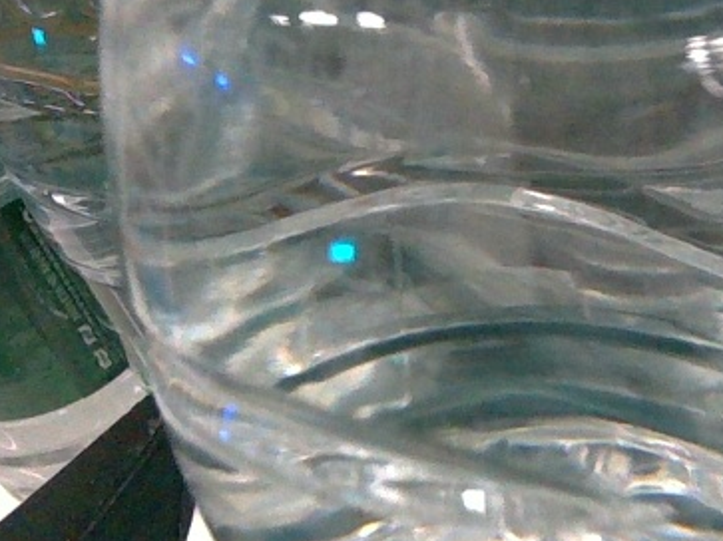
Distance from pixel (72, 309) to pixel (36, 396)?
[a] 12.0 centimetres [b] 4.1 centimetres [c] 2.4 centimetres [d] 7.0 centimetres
c
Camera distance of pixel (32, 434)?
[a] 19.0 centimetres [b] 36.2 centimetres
a
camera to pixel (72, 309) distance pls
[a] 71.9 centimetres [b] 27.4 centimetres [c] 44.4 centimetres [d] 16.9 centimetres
d
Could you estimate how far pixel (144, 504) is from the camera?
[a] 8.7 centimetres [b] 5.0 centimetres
a
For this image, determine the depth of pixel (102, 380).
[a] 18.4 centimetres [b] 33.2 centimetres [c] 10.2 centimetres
a
